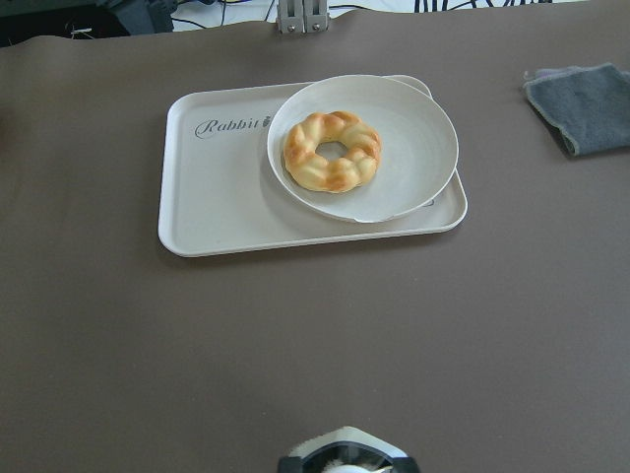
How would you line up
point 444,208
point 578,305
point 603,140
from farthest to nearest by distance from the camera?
point 603,140
point 444,208
point 578,305

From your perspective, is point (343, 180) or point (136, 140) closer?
point (343, 180)

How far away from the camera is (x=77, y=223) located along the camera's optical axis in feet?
1.526

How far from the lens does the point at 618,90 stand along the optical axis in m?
0.540

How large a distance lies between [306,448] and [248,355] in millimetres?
191

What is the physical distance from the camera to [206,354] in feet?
1.295

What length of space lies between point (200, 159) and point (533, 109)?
38.9 cm

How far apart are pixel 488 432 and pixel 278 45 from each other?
0.508 m

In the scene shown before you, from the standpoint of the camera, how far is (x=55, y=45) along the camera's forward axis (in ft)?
1.986

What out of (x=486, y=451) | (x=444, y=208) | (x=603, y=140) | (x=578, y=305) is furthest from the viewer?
(x=603, y=140)

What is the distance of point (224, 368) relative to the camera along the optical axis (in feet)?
1.273

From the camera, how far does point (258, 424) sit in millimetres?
365

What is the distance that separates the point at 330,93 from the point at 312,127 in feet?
0.224

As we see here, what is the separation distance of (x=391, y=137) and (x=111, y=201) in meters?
0.308

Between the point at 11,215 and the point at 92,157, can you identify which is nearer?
the point at 11,215

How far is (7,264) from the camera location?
1.448 feet

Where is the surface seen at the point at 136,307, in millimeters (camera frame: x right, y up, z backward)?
(-163, -63, -417)

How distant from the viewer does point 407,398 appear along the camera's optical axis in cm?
37.3

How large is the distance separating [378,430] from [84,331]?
0.268 meters

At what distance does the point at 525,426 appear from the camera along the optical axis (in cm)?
36.2

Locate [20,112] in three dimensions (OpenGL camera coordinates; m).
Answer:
(-0.354, 0.151, -0.546)

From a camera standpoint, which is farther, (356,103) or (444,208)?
(356,103)

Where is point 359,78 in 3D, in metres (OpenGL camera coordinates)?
(0.051, 0.185, -0.527)
